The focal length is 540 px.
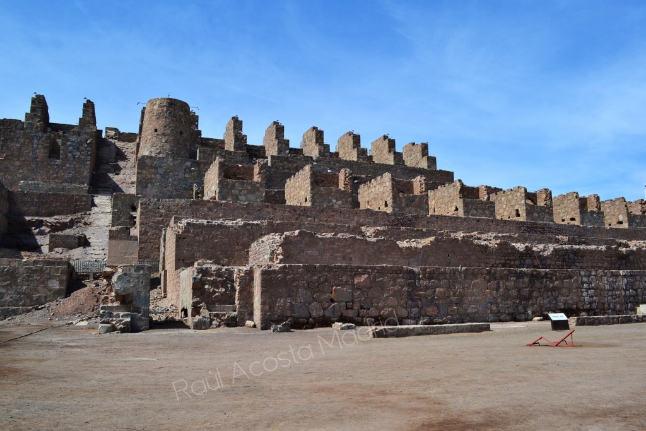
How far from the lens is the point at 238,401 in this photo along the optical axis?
4.54 metres

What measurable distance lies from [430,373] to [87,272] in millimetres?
13296

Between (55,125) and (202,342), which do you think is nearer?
(202,342)

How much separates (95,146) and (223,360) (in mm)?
29123

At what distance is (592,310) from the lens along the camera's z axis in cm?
1311

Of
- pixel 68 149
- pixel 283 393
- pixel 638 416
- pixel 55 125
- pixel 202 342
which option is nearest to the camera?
pixel 638 416

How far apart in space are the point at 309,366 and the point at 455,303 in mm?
5746

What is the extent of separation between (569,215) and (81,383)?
93.1 ft

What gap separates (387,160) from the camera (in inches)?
1404

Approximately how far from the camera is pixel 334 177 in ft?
77.8

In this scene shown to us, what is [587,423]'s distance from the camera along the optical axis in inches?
144

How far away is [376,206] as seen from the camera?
78.1 ft

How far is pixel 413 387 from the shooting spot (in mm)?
4949

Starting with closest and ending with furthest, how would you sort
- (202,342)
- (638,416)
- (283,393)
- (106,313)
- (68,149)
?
(638,416) < (283,393) < (202,342) < (106,313) < (68,149)

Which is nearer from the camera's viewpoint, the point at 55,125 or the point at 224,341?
the point at 224,341

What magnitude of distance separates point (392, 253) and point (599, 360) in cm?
769

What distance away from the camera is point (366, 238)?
549 inches

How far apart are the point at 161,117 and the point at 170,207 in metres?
12.3

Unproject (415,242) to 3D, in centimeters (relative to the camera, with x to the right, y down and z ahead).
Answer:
(248, 71, 1441)

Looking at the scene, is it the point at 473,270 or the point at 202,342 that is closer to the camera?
the point at 202,342

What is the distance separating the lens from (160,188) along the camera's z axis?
25703 mm

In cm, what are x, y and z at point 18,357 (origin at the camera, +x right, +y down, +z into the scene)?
(-387, 180, 683)

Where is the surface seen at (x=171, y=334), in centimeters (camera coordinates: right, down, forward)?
(-269, 211, 953)
